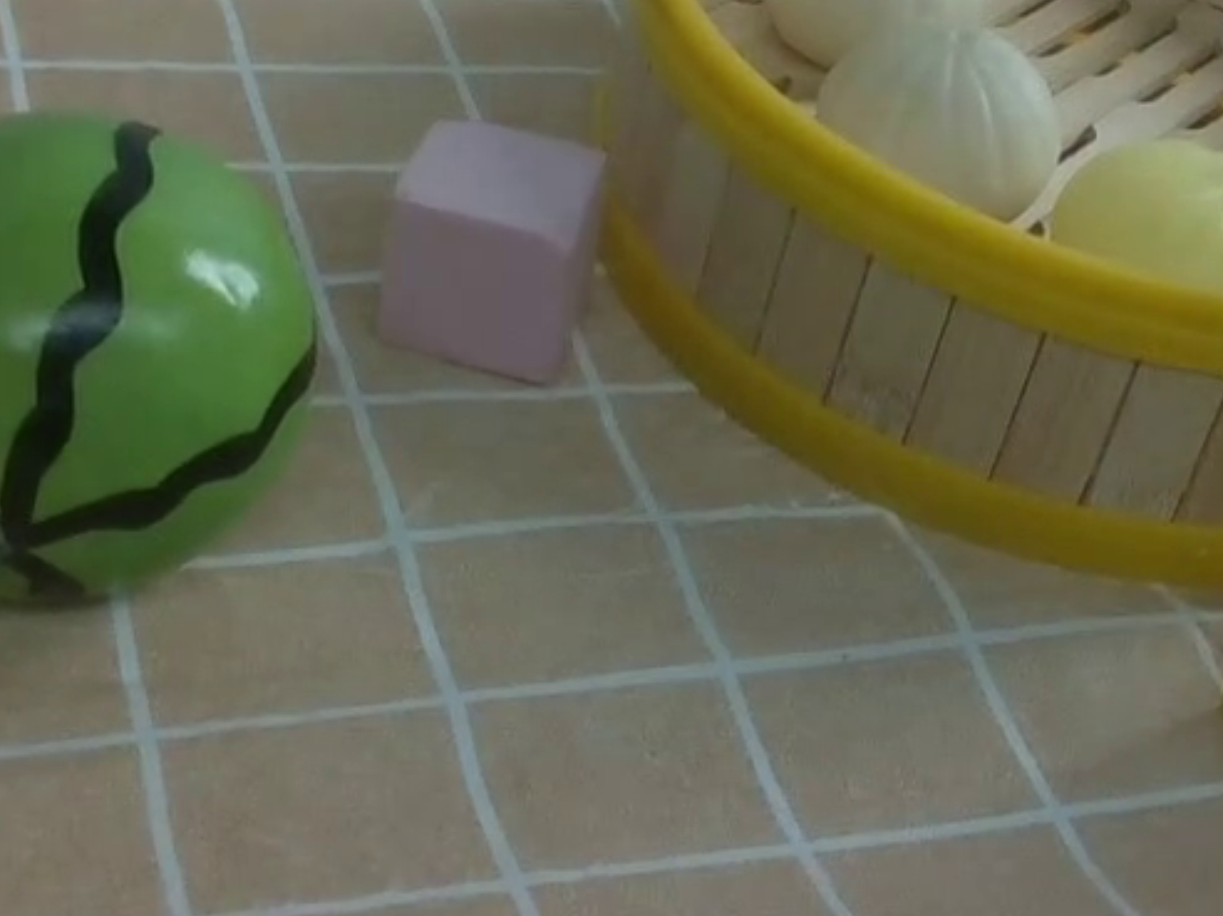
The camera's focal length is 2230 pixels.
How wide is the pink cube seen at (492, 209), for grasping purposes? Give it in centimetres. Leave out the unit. 3.9
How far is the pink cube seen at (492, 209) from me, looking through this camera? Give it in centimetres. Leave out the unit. 42.2
